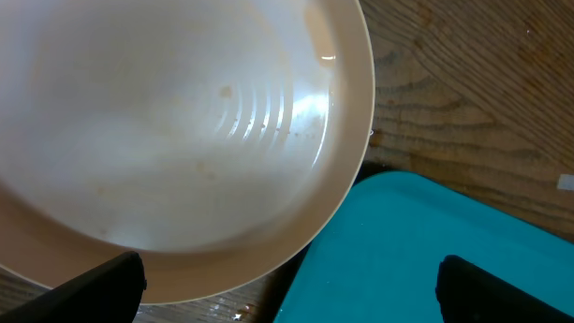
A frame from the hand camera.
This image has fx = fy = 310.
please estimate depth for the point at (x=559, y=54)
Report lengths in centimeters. 21.5cm
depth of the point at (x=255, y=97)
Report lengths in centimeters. 16.2cm
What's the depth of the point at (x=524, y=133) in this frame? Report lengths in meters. 0.222m
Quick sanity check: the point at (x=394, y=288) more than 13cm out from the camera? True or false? true
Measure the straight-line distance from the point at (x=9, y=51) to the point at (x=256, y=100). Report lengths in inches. 4.3in
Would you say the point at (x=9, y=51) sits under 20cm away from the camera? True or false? true
